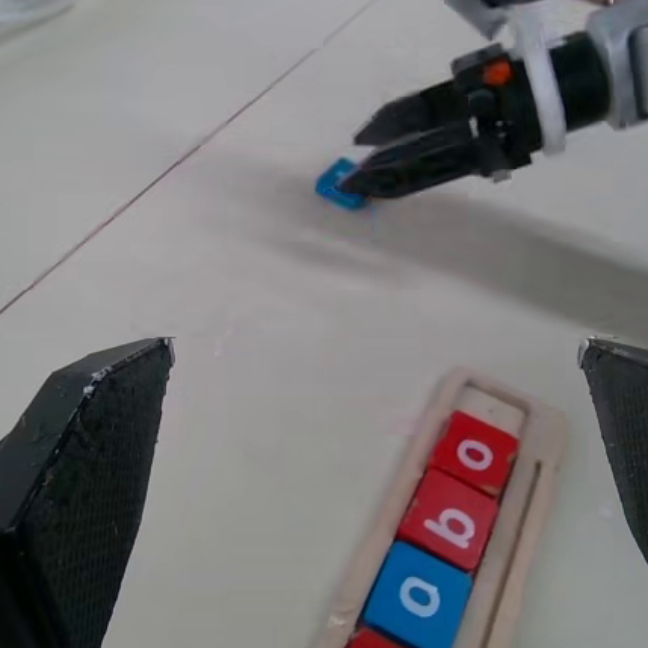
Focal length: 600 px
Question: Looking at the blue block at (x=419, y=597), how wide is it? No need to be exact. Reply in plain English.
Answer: Something like 32 mm.

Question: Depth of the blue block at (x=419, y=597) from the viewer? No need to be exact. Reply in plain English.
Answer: Roughly 211 mm.

